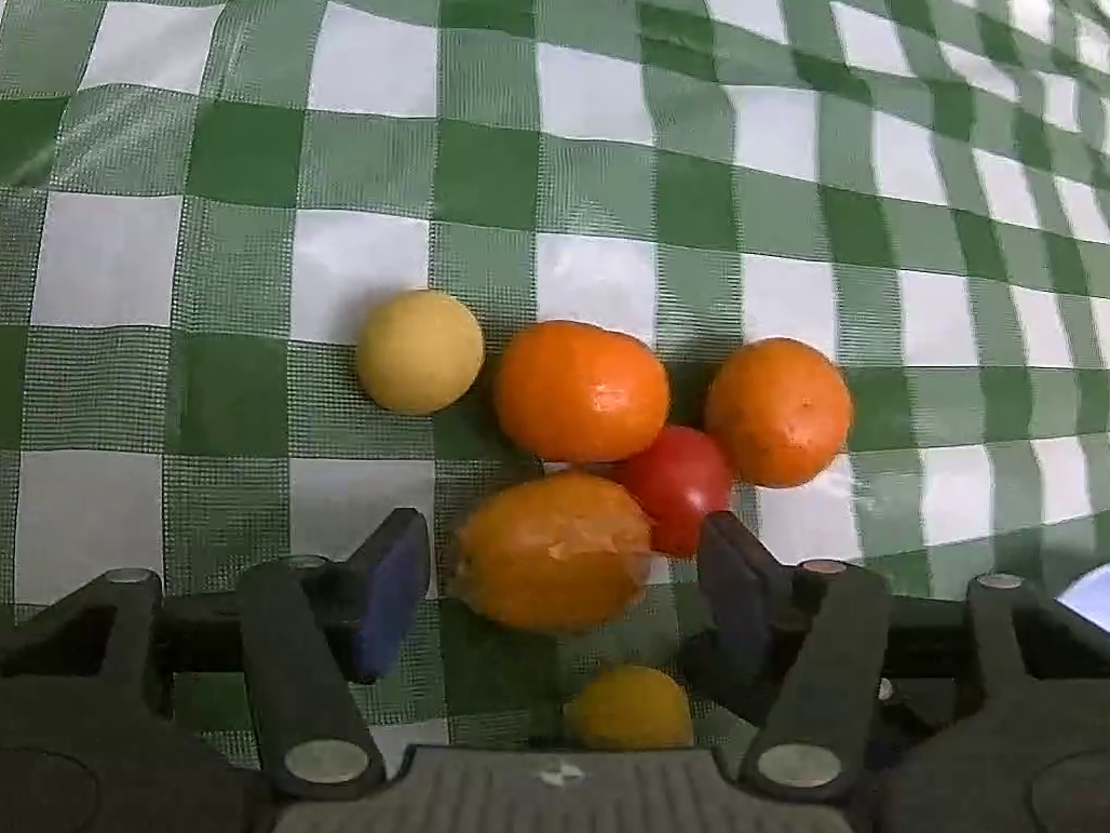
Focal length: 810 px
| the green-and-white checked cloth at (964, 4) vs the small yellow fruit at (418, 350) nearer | The small yellow fruit. |
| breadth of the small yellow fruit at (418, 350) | 2.7 cm. |
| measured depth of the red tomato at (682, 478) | 18.1 cm. |
